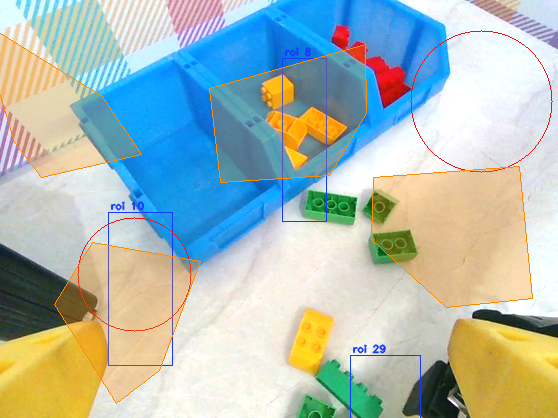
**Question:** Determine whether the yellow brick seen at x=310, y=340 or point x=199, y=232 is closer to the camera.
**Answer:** The yellow brick seen at x=310, y=340.

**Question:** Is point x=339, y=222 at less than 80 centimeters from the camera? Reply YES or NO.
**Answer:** YES.

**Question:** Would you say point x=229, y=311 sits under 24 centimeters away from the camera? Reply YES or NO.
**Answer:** NO.

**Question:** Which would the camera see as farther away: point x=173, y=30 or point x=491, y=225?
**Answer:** Point x=173, y=30.

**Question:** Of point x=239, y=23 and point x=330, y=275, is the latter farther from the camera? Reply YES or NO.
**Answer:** NO.

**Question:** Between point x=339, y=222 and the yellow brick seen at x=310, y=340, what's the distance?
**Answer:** Around 15.1 centimeters.

